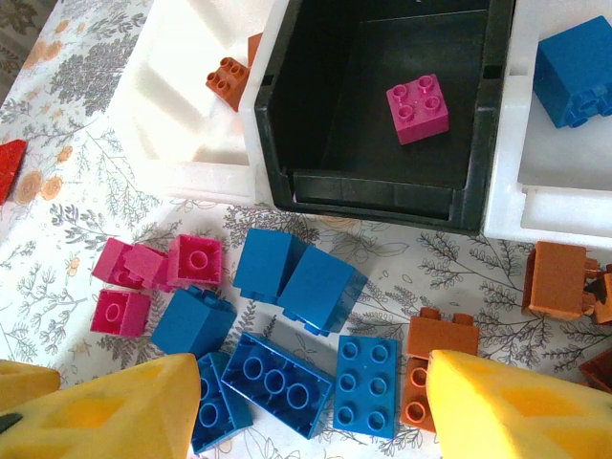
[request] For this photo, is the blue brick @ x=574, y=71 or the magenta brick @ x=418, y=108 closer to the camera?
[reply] That would be the blue brick.
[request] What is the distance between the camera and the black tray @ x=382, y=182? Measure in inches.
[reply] 7.8 in or so.
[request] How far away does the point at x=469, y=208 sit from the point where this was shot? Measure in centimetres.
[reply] Its depth is about 18.2 cm.
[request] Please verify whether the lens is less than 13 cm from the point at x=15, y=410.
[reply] Yes
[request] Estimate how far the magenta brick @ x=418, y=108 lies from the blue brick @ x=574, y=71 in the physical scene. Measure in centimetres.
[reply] I'd say 7.9 cm.
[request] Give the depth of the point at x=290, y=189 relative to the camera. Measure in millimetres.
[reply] Close to 222 mm.
